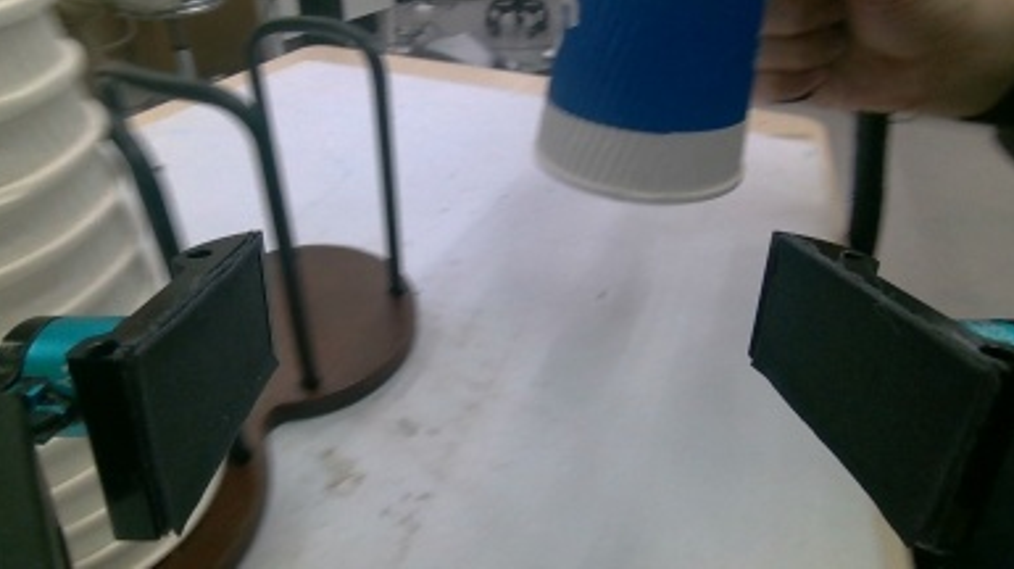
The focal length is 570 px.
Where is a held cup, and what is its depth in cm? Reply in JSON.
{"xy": [657, 61], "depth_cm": 17.3}
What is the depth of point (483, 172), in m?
0.402
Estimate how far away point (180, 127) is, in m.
0.463
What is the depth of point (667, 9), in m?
0.167
